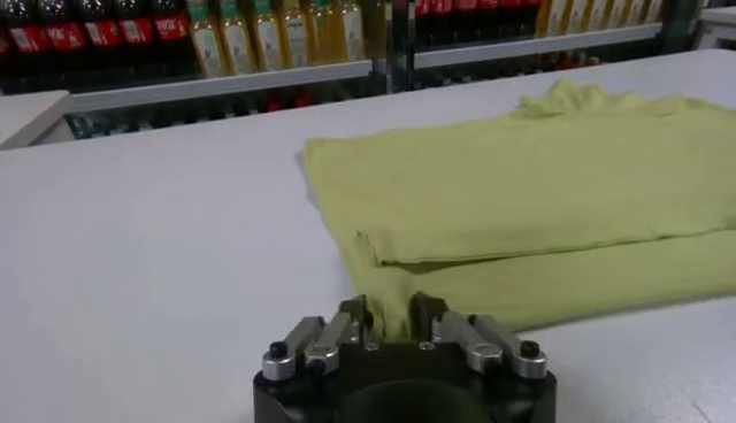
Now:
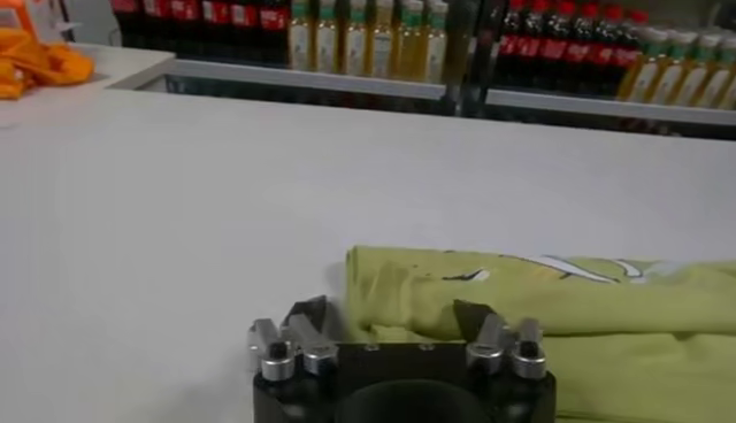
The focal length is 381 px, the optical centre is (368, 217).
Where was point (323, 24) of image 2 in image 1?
[229, 22]
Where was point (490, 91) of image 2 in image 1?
[416, 55]
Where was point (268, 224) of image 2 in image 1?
[231, 270]
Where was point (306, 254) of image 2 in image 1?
[282, 293]
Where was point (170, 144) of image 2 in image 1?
[92, 202]
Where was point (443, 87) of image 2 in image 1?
[369, 62]
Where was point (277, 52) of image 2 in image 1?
[186, 62]
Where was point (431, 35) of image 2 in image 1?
[344, 10]
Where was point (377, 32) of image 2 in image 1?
[288, 19]
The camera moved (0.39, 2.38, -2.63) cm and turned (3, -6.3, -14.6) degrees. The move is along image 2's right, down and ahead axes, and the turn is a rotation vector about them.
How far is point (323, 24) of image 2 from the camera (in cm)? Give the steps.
Same point in image 1: (229, 22)
Lens distortion: small
Corrected for the turn = (229, 22) rotated by (-3, 6.3, 14.6) degrees = (325, 29)
Parallax in y = 29 - 24 = 5 px, too small to triangulate
Depth ≈ 97.3 cm
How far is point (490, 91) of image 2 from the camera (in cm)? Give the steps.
Same point in image 1: (416, 55)
Lens distortion: small
Corrected for the turn = (416, 55) rotated by (-3, 6.3, 14.6) degrees = (495, 97)
Parallax in y = 97 - 91 = 6 px, too small to triangulate
Depth ≈ 105.4 cm
